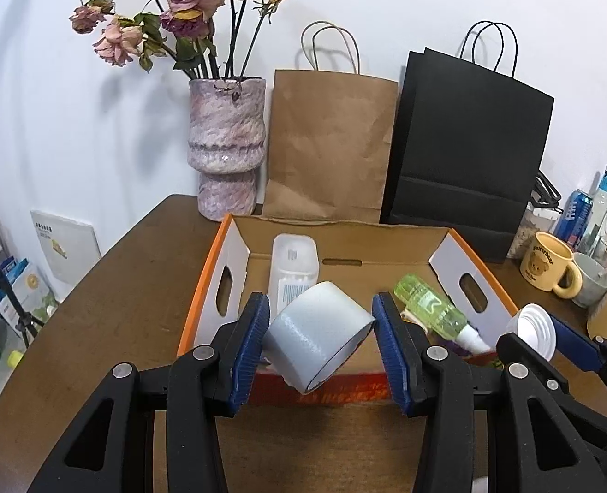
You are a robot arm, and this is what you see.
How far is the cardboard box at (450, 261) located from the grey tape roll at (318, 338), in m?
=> 0.345 meters
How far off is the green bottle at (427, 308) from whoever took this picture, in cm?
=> 26.0 centimeters
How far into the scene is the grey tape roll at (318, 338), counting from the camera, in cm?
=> 9.2 centimeters
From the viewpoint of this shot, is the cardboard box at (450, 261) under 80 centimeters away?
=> Yes
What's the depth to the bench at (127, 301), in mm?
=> 297 millimeters
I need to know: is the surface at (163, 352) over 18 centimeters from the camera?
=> Yes
